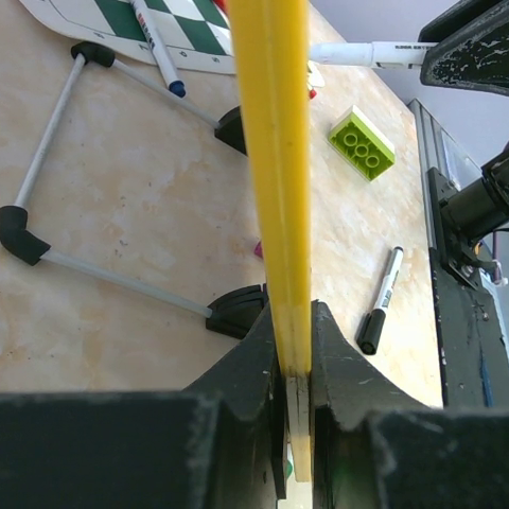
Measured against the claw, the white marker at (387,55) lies right.
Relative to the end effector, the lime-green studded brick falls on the right.
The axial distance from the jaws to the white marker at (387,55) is 99 mm.
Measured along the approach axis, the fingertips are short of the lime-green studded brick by 304 mm.
